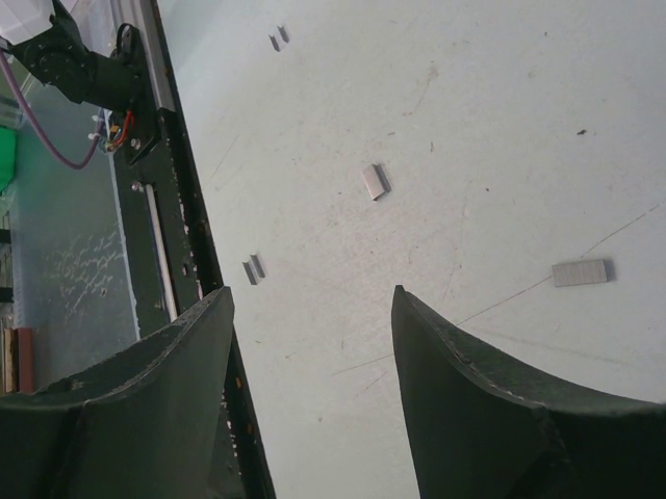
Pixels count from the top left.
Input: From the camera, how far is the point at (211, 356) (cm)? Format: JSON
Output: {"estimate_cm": 11.4}
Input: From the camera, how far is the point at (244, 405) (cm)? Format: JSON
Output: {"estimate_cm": 43.0}
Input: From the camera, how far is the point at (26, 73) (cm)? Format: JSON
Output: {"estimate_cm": 81.4}
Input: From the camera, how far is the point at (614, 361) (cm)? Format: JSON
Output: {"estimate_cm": 24.8}
